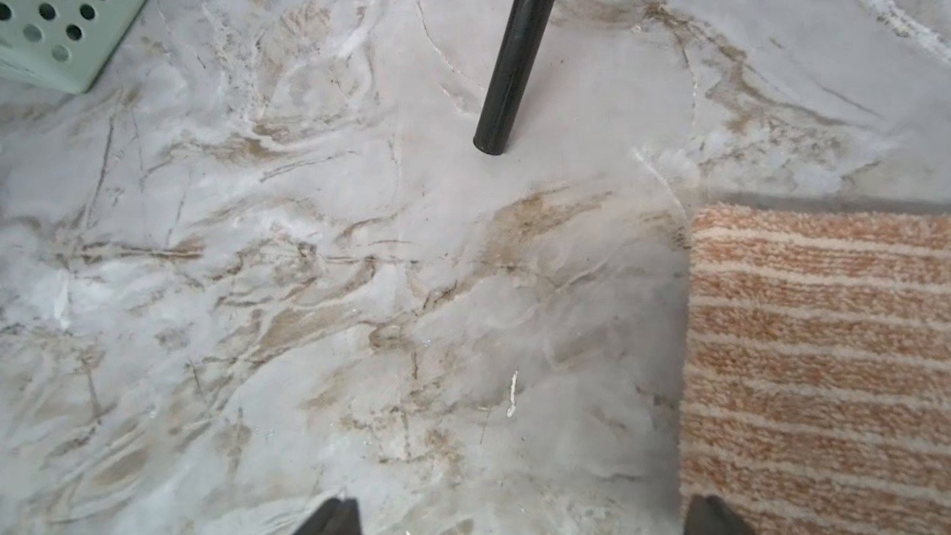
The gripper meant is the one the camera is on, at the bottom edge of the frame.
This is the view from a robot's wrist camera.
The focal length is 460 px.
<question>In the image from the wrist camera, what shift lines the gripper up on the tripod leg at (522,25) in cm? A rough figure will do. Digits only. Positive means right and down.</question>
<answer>+0, -8</answer>
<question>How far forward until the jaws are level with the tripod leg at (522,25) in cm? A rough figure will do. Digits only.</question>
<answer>15</answer>
